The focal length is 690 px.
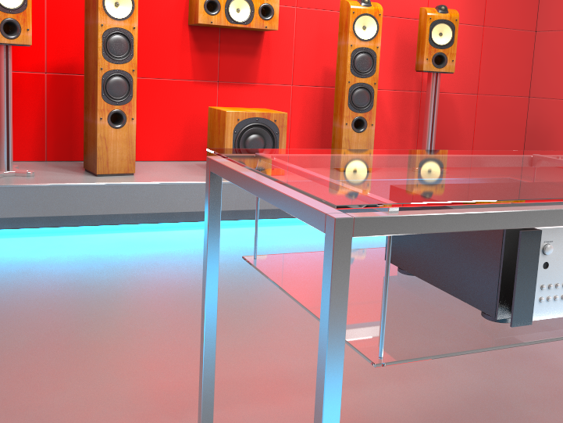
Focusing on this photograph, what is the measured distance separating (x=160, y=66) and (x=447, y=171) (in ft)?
10.8

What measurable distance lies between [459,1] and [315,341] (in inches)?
136

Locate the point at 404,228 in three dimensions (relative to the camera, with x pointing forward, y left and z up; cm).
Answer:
(85, -15, -2)

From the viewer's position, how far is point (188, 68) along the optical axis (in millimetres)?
4233

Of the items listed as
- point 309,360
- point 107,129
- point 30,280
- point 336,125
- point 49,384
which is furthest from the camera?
point 336,125

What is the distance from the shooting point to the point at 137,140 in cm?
421

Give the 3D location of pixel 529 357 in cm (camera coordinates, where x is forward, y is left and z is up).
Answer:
(215, -78, -46)

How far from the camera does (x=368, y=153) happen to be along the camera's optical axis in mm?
1354

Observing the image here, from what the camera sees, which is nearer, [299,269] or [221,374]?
[299,269]

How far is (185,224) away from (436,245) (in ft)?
8.87

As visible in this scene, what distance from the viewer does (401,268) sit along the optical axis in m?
1.26

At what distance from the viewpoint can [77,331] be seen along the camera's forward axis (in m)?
2.23

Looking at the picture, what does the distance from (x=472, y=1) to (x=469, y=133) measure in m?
0.96

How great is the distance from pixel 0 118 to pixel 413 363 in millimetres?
2410

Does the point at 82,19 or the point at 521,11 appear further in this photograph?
the point at 521,11

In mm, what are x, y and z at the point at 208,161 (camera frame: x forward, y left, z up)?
(1294, 134, 93)

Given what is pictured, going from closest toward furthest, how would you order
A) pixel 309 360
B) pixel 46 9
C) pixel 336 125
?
1. pixel 309 360
2. pixel 46 9
3. pixel 336 125

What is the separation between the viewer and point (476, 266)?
1.06m

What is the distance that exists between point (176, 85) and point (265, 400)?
278cm

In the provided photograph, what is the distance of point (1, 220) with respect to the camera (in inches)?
136

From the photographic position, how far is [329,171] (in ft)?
3.54

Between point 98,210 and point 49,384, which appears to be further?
point 98,210

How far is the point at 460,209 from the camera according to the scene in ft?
2.94
